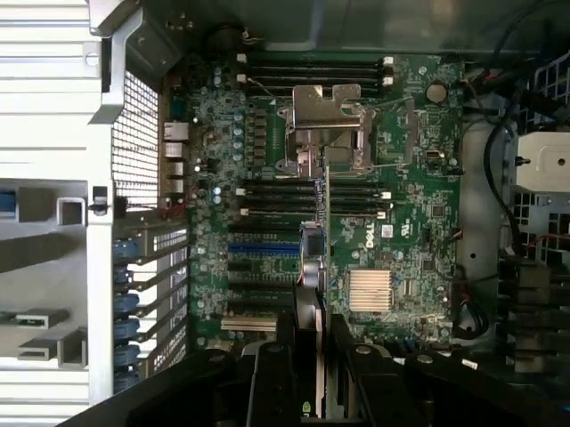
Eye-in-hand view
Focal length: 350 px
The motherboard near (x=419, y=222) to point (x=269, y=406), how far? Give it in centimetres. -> 32.6 centimeters
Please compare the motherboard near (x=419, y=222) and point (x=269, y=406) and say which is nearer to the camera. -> point (x=269, y=406)
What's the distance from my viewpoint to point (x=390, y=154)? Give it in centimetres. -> 36.3 centimeters
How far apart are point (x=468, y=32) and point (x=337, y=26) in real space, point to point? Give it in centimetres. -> 12.0 centimeters
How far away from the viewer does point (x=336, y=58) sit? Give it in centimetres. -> 36.0 centimeters
